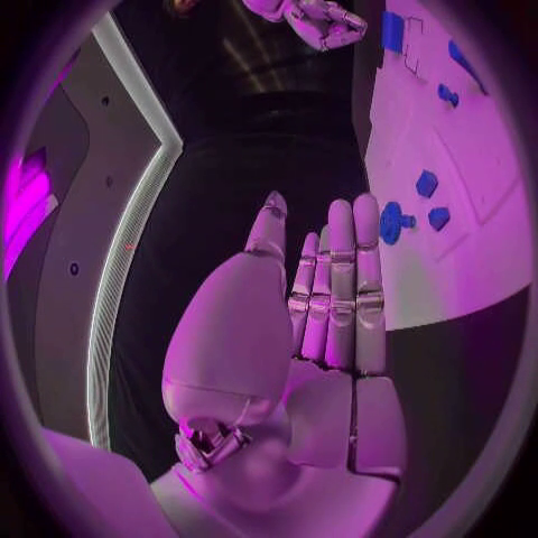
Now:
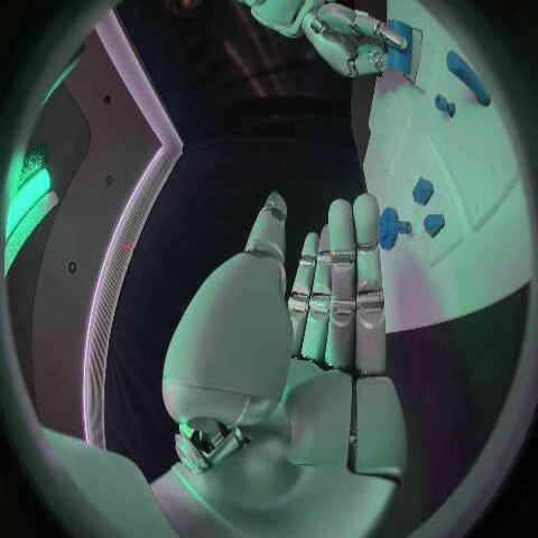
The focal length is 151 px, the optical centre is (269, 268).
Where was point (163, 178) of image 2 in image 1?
[163, 178]
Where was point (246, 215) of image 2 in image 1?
[246, 213]
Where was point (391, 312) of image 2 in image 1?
[393, 309]
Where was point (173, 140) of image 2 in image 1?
[172, 139]
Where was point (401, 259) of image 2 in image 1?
[405, 254]
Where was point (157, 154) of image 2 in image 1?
[157, 153]
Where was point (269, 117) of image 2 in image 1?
[269, 113]
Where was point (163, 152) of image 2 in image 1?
[162, 152]
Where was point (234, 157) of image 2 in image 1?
[234, 154]
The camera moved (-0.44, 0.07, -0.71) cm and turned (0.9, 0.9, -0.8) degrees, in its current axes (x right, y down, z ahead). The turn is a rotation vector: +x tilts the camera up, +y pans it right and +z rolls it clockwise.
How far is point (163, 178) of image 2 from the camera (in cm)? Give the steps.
Match in image 1: (163, 178)
Lens distortion: too large to triangulate
Depth ~ 127.8 cm
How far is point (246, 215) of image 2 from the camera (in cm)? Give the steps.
Match in image 1: (246, 213)
Lens distortion: too large to triangulate
Depth ~ 80.7 cm
